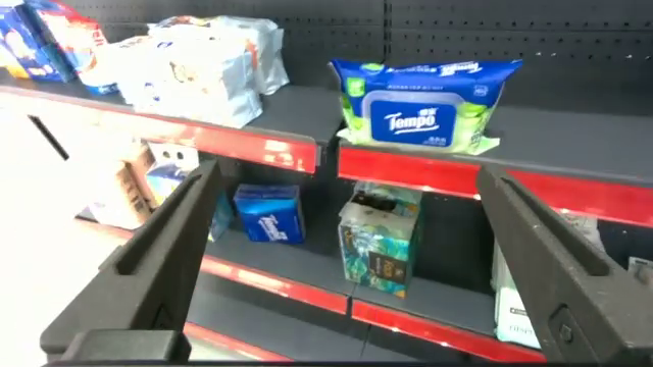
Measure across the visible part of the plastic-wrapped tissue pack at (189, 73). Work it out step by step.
Physical size: about 12.2 cm
Edges: (182, 116), (195, 38)
Size in the image = sqrt((195 - 182)^2 + (116 - 38)^2) = 79 px
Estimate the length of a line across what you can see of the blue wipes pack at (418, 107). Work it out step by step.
Physical size: about 17.6 cm
Edges: (342, 107), (495, 107)
Size in the image = 495 - 342 = 153 px
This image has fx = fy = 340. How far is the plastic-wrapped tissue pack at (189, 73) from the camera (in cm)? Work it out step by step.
Distance from the camera = focal length * physical size / size in the image = 340 * 12.2 / 79 = 52.5 cm
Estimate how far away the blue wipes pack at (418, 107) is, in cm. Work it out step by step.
Distance from the camera = focal length * physical size / size in the image = 340 * 17.6 / 153 = 39.1 cm
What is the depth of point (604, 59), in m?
0.55
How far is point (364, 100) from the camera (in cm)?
40.5
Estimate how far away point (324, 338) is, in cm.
109.7
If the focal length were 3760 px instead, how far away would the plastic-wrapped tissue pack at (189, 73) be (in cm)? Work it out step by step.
Distance from the camera = focal length * physical size / size in the image = 3760 * 12.2 / 79 = 580.7 cm
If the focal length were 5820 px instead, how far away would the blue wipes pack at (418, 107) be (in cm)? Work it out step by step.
Distance from the camera = focal length * physical size / size in the image = 5820 * 17.6 / 153 = 669.5 cm
